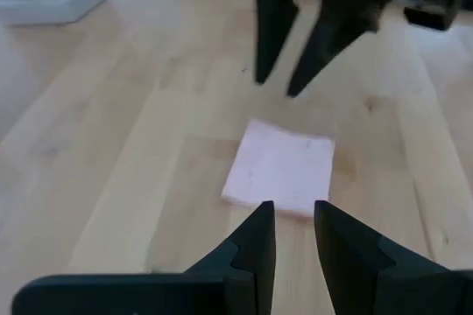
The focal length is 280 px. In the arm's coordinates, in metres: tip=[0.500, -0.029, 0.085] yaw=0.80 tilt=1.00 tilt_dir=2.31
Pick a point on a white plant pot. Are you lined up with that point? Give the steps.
White plant pot: pixel (31, 13)
Where the gripper would land, going straight down: (270, 274)
Error right in the picture ≈ -0.257 m
Error up in the picture ≈ 0.255 m
Picture right, in the arm's axes = (cos(yaw), sin(yaw)) = (cos(0.80), sin(0.80)) = (0.697, 0.717)
Picture up, in the arm's axes = (-sin(yaw), cos(yaw)) = (-0.717, 0.697)
Move = error right × picture right + error up × picture up = -0.257 × (0.697, 0.717) + 0.255 × (-0.717, 0.697) = (-0.362, -0.007) m
Target = tip + move = (0.500, -0.029) + (-0.362, -0.007) = (0.138, -0.036) m
Length of the move = √((-0.362)² + (-0.007)²) = 0.362 m
Lined up (within 0.02 m)? 0.362 ≥ 0.02, so no
